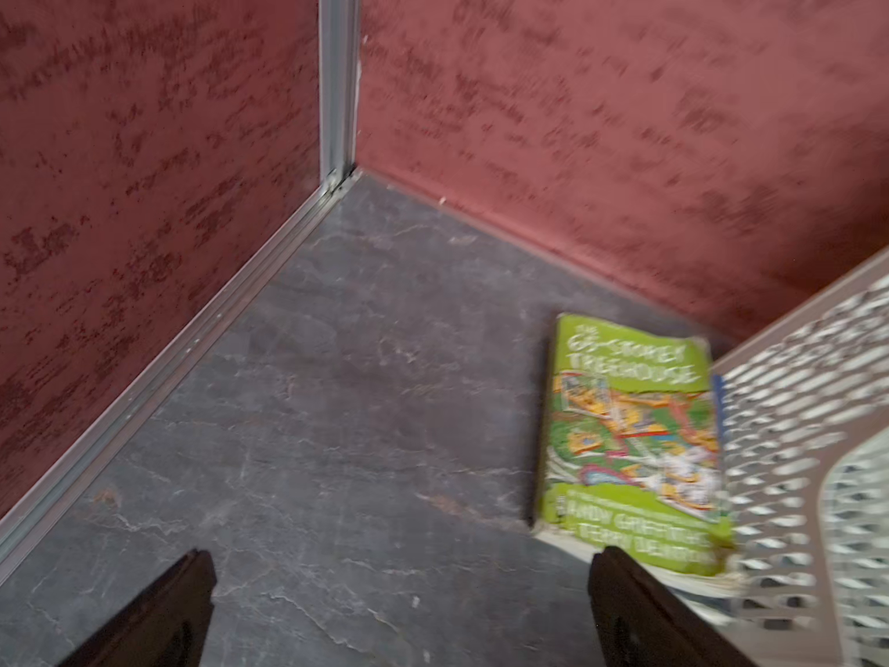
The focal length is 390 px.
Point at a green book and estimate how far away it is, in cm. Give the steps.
Pixel: (629, 468)
Opposite edges: (543, 433), (719, 455)
Size in the image = √((719 − 543)² + (455 − 433)²) = 177 px
Real size ≈ 13.5 cm
Depth = focal length × real size ÷ size in the image = 390 × 13.5 ÷ 177 = 29.7 cm
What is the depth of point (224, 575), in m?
0.258
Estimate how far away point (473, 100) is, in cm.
41.8
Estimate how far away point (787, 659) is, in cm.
23.6
